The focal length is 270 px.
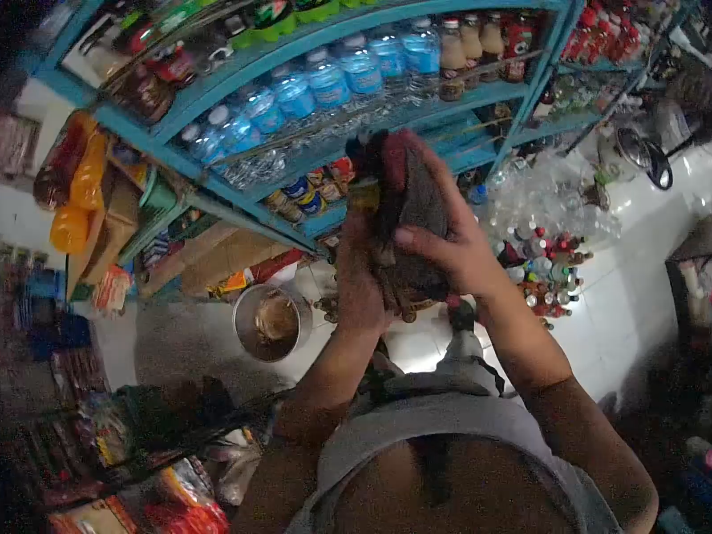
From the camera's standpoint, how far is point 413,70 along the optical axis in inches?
15.52

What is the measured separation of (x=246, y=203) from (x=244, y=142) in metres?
0.175

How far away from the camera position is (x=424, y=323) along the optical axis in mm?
1091

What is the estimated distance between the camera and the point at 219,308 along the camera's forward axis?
1182mm

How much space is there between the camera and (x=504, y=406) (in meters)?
0.206

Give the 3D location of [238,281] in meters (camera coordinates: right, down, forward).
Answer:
(-0.548, 0.066, 1.192)

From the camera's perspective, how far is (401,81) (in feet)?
1.357

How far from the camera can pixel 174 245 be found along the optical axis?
2.307ft

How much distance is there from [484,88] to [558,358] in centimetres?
54.9

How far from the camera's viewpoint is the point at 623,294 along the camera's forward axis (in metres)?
0.896

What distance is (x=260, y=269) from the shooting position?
1243mm

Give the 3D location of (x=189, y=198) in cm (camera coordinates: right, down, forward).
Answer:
(-32.9, -13.5, 45.5)

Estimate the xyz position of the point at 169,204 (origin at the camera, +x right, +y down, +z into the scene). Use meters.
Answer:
(-0.367, -0.120, 0.433)

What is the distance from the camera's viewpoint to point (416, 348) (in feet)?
3.723
